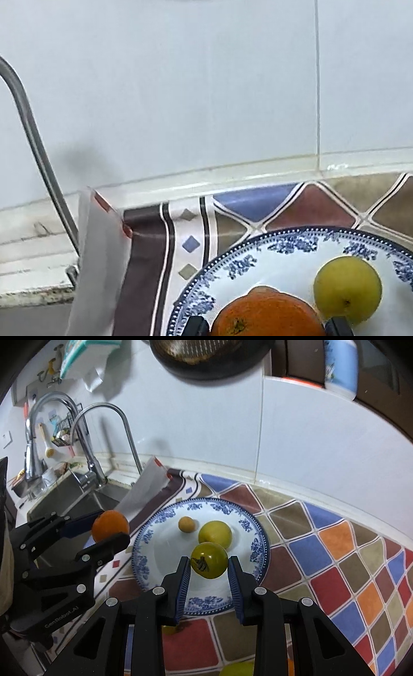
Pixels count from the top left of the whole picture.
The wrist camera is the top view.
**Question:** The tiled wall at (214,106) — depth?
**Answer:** Approx. 31.9 centimeters.

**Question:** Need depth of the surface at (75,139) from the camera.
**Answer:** Approx. 33.2 centimeters.

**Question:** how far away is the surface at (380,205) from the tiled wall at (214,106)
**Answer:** Approx. 19.2 centimeters.

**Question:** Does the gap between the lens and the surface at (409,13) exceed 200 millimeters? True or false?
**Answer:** True.

